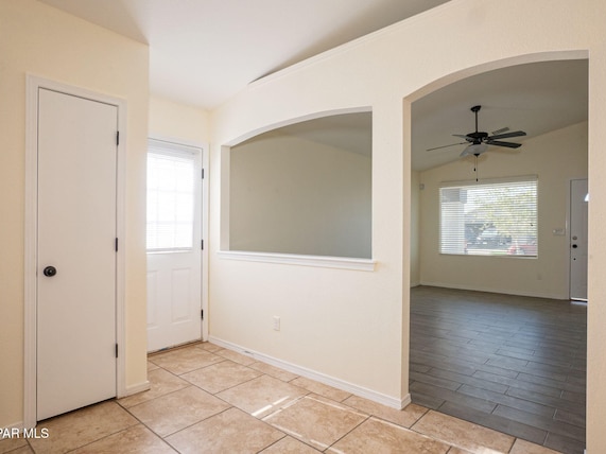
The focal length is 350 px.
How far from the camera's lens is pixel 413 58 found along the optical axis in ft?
7.83

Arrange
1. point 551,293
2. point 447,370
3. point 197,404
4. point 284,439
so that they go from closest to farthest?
point 284,439 → point 197,404 → point 447,370 → point 551,293

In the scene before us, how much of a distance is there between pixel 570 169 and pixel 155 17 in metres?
7.09

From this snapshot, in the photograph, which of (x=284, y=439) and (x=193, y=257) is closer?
(x=284, y=439)

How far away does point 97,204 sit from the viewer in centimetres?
261

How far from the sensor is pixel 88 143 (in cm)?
257

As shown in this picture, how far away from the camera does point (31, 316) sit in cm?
232

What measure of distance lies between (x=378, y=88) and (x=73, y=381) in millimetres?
3023

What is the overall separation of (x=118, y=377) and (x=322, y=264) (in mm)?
1783

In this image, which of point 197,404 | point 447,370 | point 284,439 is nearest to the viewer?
point 284,439

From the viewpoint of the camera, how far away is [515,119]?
5.47 meters

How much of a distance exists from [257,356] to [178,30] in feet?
9.65

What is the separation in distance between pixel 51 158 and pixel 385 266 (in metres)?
2.42

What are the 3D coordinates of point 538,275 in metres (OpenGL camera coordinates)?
(4.57, -0.93, -6.63)

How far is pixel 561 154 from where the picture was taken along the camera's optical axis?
6368 mm

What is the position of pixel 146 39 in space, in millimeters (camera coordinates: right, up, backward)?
(-1218, 1467, -2782)

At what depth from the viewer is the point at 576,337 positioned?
4116mm

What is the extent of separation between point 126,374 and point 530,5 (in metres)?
3.63

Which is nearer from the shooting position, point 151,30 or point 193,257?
point 151,30

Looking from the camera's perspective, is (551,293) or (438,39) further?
(551,293)

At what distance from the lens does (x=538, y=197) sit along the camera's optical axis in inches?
262

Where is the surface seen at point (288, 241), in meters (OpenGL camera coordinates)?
(-0.22, -0.22, -5.36)

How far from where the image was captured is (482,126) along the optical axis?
5.66 meters
